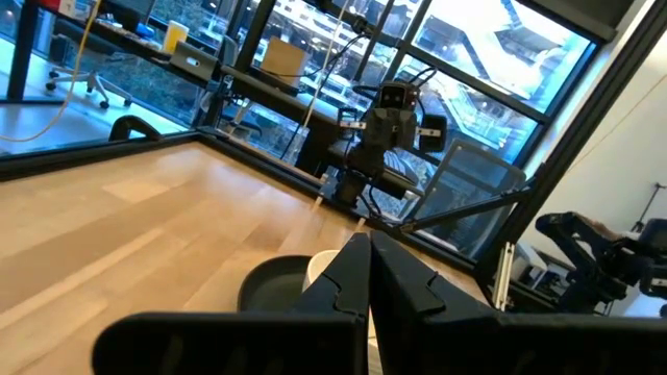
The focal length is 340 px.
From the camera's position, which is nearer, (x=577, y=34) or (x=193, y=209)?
(x=193, y=209)

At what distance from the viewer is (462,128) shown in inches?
136.76

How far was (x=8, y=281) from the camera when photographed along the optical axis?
26.2 cm

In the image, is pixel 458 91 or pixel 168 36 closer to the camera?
pixel 168 36

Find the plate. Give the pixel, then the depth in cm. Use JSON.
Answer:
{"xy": [273, 283], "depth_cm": 38.7}

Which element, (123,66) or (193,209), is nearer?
(193,209)

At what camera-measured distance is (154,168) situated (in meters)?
0.554

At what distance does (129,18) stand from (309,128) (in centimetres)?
207.5

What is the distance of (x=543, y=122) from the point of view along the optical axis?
3.410 metres

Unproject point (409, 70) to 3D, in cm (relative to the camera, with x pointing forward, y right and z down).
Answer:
(330.1, 71.0, -118.6)

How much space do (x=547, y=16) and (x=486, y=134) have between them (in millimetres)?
1180

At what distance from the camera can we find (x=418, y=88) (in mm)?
607

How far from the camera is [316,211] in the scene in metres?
0.716

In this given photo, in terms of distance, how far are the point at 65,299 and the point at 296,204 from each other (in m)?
0.454

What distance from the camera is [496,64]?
3.255 m

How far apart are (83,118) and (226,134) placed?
281.7cm

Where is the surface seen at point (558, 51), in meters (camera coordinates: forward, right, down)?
(3.197, 2.121, -1.339)

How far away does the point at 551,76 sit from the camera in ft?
10.731
